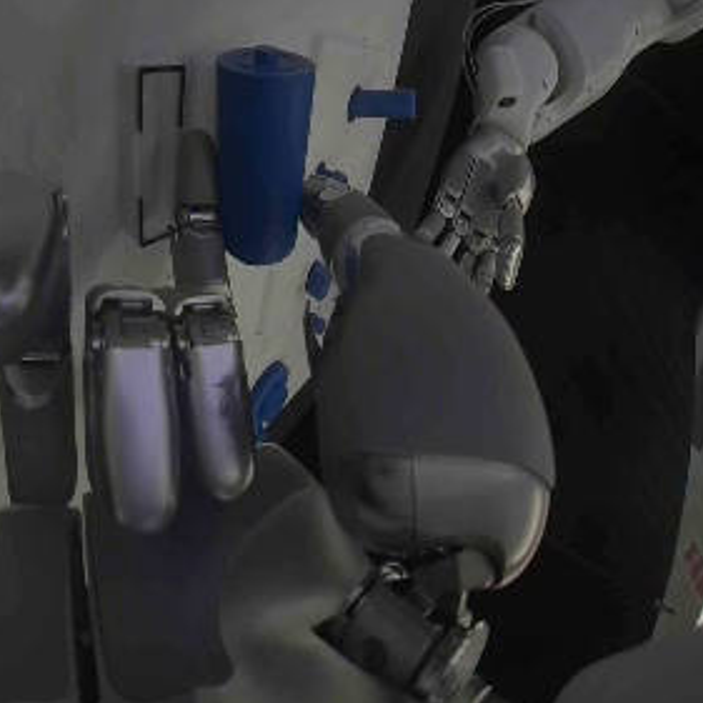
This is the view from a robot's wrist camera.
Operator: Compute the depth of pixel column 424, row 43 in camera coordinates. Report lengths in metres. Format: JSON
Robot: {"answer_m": 0.323}
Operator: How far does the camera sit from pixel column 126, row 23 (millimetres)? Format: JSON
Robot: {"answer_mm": 67}
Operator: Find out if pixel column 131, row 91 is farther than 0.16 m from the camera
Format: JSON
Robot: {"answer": false}
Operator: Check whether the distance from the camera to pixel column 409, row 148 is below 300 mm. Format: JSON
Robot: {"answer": false}
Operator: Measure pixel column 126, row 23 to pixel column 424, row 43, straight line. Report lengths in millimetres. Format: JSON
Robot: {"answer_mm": 361}
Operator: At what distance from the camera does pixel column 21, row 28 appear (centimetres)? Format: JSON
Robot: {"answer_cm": 4.0}
